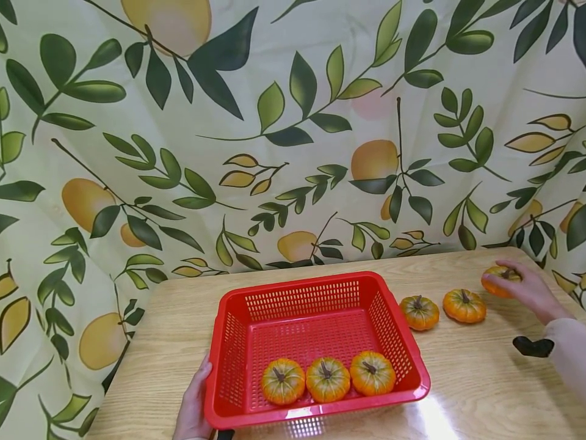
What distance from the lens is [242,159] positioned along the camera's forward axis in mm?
556

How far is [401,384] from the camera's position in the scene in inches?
18.40

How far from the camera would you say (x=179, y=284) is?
78.7 centimetres

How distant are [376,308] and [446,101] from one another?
0.47 meters

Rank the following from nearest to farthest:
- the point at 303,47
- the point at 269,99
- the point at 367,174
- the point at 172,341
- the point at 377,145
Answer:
the point at 303,47, the point at 269,99, the point at 377,145, the point at 367,174, the point at 172,341

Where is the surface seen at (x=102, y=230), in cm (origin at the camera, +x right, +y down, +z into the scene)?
(-40.1, 2.4, 60.6)

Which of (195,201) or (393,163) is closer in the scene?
(393,163)

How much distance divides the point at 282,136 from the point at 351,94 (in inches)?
5.70

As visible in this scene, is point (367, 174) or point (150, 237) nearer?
point (367, 174)

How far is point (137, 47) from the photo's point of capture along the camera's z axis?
1.397 feet

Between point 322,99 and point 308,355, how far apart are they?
54.4 cm

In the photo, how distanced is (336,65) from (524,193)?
0.52 meters

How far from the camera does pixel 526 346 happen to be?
460 mm

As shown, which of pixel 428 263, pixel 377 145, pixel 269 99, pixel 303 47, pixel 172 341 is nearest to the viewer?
pixel 303 47

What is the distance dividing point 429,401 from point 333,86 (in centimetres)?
62.8

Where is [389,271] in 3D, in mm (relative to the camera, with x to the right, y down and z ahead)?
(255, 150, 736)

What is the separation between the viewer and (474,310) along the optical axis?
1.850 ft

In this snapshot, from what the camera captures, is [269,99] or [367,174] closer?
[269,99]

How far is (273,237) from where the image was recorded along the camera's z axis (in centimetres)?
71.4

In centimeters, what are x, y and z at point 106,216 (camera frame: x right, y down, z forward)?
(-39.9, -0.8, 61.8)

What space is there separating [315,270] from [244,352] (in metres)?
0.29

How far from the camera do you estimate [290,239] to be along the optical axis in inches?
28.32

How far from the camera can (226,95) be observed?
46.9 cm
